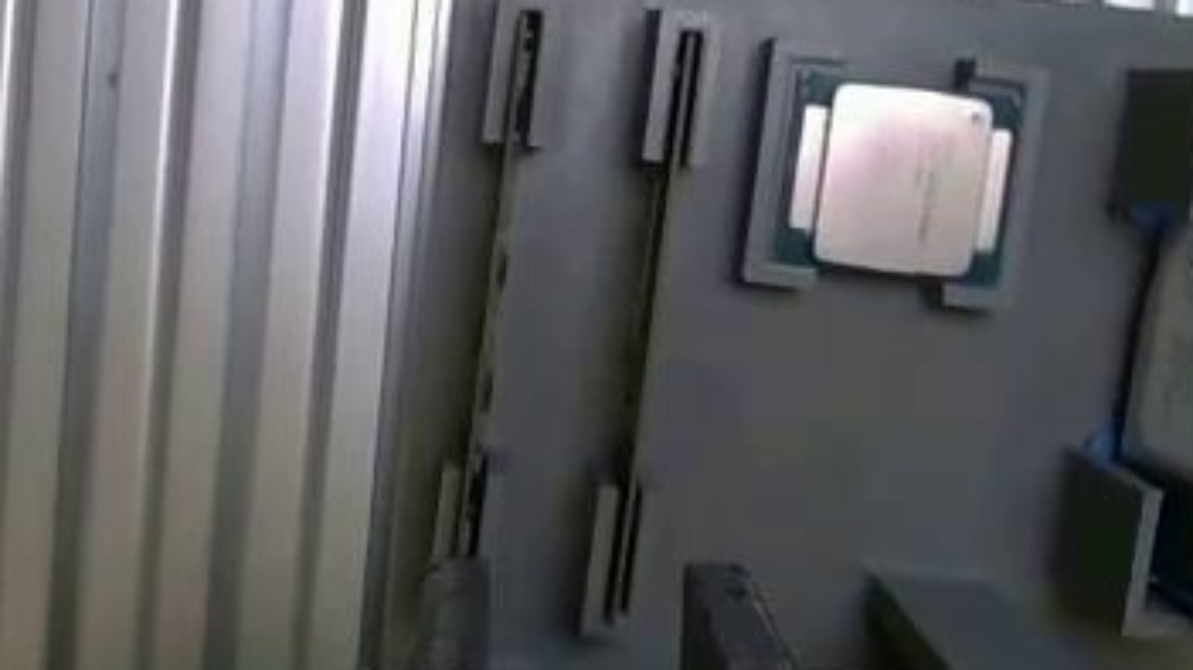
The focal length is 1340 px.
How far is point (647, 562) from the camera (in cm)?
31.3
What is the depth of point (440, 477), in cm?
32.9
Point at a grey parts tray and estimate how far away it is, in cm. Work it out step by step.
Location: (633, 403)
Opposite edges: (408, 328), (1116, 417)
Apparent span = √((1116 - 408)² + (417 - 328)²) = 714 px
True span ≈ 17.5 cm
Distance from the camera = focal length · true span / apparent span = 1340 · 17.5 / 714 = 32.8 cm
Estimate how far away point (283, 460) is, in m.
0.333
